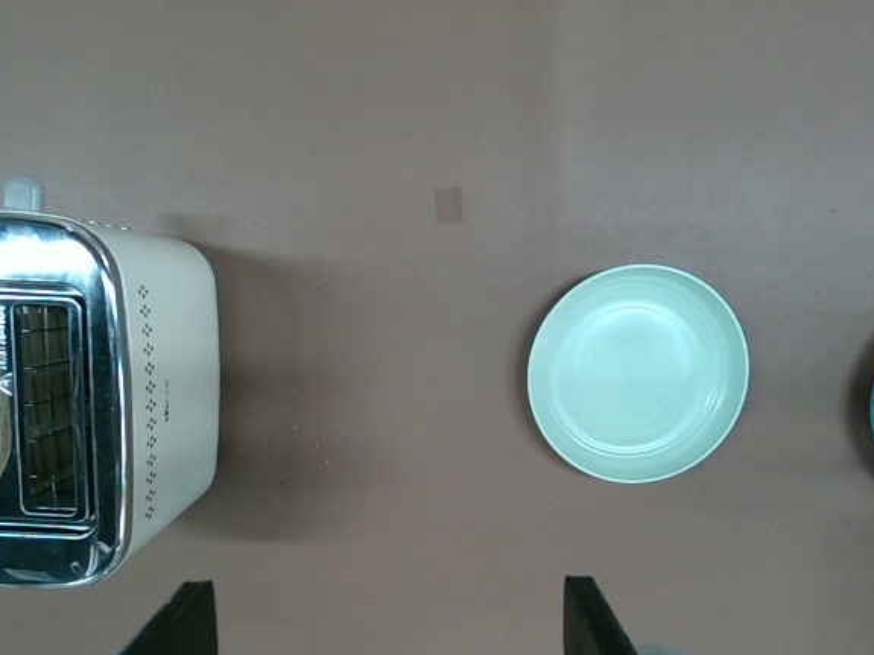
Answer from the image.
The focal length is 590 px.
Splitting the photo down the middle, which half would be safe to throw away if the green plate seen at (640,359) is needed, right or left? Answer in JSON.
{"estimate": "left"}
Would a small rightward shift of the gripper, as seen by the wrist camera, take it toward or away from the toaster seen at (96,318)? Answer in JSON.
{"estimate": "away from"}
